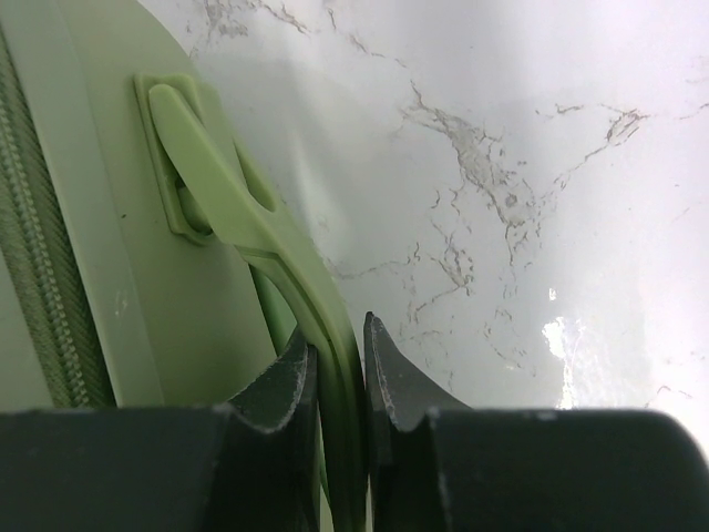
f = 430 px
how much deeper in the frame is the surface at (663,406) than the surface at (55,226)
Measure in centimeters. A rough figure will do. Write numbers in words.
six centimetres

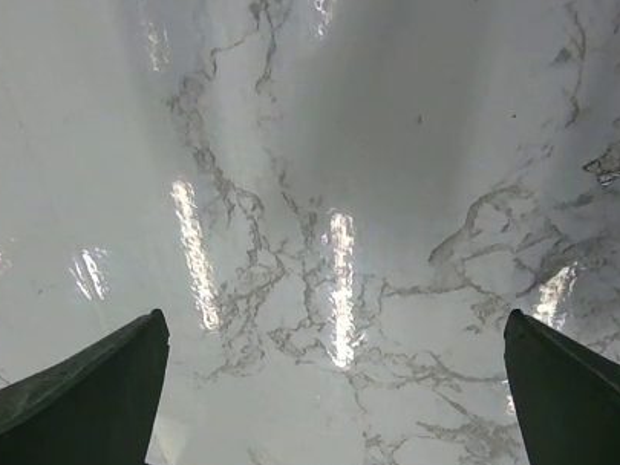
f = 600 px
how much deeper in the frame is the surface at (78,279) than the surface at (539,344)
Measure in centimeters. A rough figure will do. Write numbers in words.
ten centimetres

